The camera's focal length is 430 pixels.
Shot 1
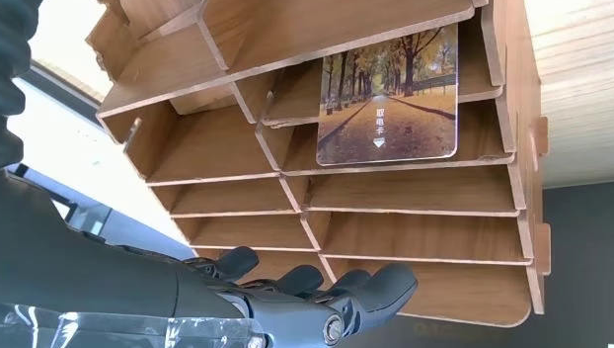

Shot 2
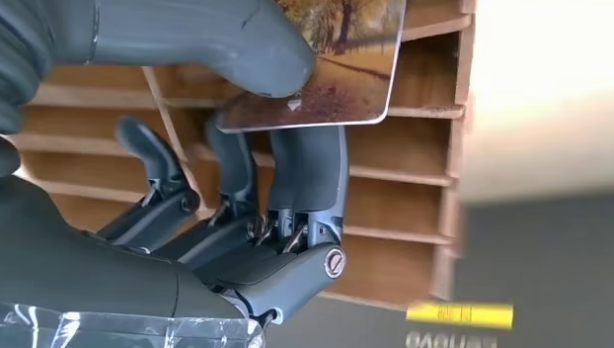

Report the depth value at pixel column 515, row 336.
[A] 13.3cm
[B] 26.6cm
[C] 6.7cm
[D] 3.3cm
B
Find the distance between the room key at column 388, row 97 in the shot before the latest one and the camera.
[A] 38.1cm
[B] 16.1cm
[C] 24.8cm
B
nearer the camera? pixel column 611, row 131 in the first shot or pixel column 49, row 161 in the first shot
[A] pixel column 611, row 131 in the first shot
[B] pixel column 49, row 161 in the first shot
A
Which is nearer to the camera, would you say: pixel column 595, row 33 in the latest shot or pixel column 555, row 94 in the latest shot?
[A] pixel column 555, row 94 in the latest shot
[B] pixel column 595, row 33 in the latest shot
B
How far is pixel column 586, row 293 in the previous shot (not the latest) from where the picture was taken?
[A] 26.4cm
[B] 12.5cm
A
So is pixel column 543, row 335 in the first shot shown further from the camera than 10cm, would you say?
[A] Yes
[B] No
A
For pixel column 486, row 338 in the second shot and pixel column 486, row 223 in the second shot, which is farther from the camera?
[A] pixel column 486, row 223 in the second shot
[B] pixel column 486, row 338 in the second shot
A
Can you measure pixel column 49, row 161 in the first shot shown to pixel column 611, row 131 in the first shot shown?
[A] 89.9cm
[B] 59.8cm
B
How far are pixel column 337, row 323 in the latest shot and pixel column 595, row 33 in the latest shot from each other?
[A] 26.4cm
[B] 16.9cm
A
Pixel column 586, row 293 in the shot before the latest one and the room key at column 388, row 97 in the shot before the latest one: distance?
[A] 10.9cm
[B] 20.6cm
B
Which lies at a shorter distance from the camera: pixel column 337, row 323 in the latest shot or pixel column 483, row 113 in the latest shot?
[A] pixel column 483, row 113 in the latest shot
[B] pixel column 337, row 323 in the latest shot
A
